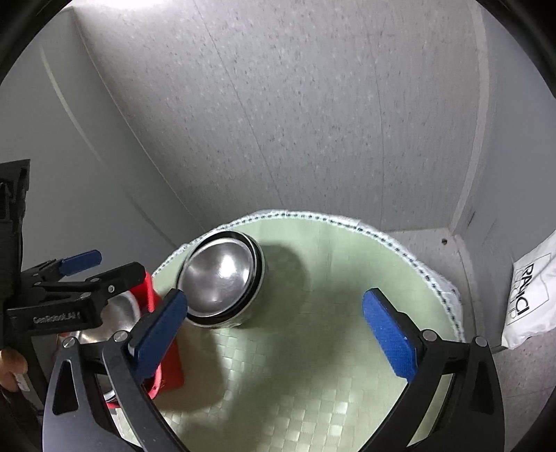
Prompt: Figure out whether point x=296, y=169 or point x=239, y=198 is nearer the camera.
[A] point x=239, y=198
[B] point x=296, y=169
Response: [B]

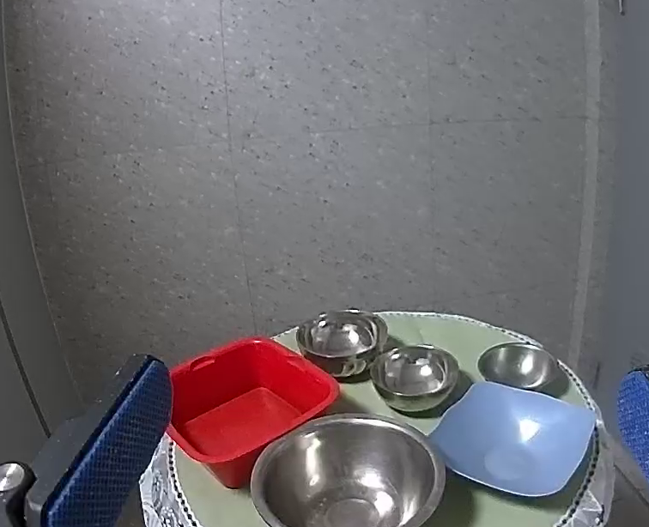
Prompt: Figure out whether point x=595, y=447 or point x=60, y=275 is nearer the camera.
[A] point x=60, y=275
[B] point x=595, y=447
Response: [B]

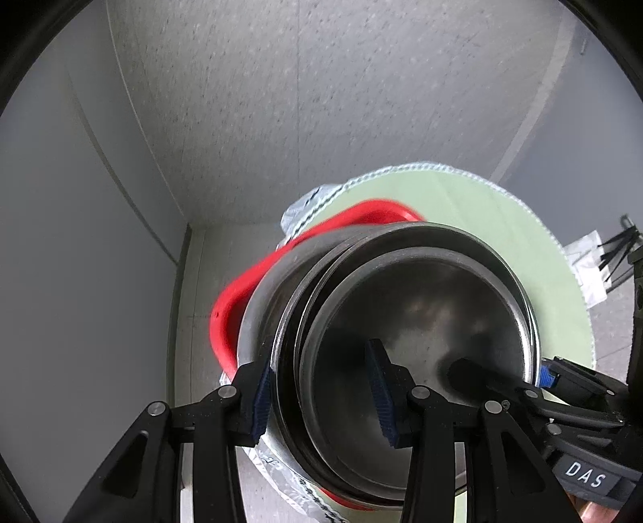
Prompt: Figure out whether point x=165, y=213 or point x=329, y=129 is nearer the camera.
[A] point x=165, y=213
[B] point x=329, y=129
Response: [B]

